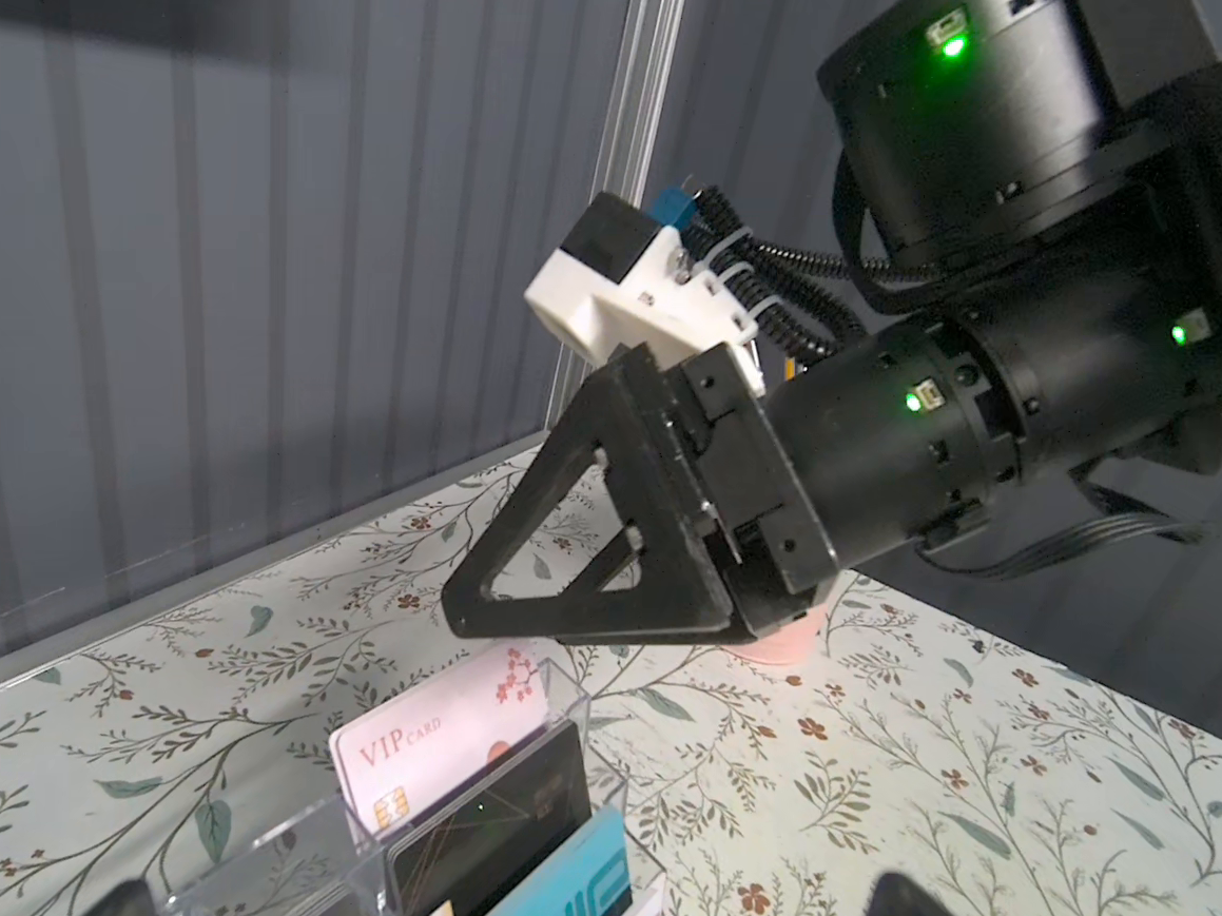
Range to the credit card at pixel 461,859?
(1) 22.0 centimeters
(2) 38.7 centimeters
1

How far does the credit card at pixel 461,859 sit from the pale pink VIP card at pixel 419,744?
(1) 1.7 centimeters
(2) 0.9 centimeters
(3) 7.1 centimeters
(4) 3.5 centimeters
4

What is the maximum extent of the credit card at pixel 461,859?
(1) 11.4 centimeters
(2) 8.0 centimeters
2

